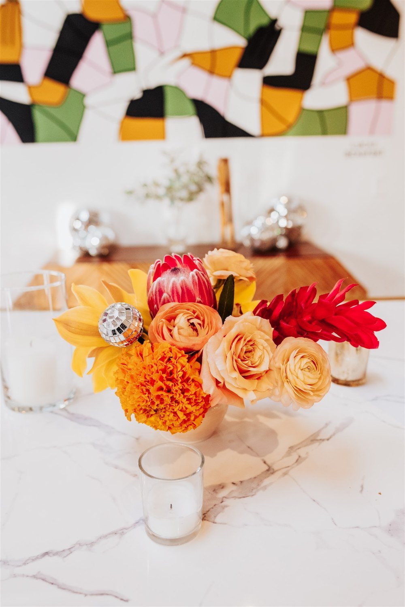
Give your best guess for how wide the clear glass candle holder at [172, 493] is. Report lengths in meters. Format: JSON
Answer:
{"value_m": 0.043}
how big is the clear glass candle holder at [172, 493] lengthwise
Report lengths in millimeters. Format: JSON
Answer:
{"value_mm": 71}
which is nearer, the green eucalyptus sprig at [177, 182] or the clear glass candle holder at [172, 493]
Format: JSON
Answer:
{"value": "clear glass candle holder"}
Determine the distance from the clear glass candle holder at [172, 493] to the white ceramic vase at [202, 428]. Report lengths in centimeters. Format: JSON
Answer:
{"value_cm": 5.9}
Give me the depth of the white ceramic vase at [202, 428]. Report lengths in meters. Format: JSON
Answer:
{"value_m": 0.500}
